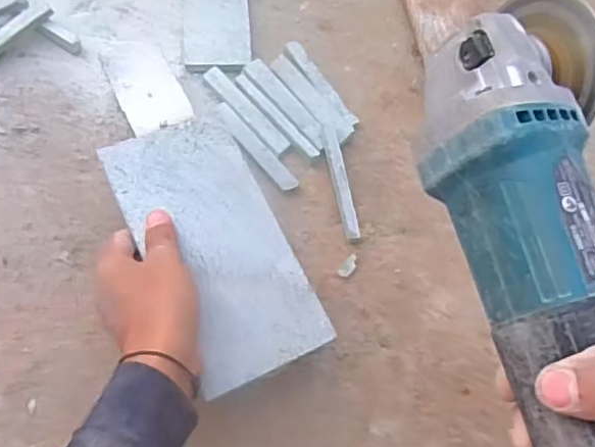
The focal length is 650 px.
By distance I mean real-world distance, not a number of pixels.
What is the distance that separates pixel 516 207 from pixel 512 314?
0.045 m

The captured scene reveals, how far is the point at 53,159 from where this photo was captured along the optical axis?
1.767 feet

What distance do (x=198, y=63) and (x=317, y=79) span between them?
10.7 cm

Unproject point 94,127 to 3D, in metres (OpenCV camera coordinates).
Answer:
(-0.173, -0.082, 0.552)

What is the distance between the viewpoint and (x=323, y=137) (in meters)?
0.547

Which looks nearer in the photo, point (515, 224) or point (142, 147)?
point (515, 224)

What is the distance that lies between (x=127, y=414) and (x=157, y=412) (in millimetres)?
17

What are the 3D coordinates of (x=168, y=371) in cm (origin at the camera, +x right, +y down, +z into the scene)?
(-7.1, 8.2, 36.3)

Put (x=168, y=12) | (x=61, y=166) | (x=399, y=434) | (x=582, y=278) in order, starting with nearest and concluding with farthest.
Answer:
(x=582, y=278), (x=399, y=434), (x=61, y=166), (x=168, y=12)

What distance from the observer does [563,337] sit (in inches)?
10.19

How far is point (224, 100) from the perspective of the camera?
1.843 ft

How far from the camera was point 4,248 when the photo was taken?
20.25 inches

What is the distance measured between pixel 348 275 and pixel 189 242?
5.24 inches

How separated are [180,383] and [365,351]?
0.178 meters

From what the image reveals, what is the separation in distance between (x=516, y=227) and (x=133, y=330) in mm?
225

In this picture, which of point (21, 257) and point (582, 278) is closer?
point (582, 278)

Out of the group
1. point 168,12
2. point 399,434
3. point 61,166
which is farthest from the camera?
point 168,12

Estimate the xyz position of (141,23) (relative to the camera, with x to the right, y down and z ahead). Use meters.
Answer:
(-0.144, -0.184, 0.592)

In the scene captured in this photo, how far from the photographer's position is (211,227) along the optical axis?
18.64 inches

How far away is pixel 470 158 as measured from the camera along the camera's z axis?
286 mm

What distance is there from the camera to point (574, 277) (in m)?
0.263

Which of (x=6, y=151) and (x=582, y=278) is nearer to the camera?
(x=582, y=278)

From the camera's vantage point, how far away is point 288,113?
553mm
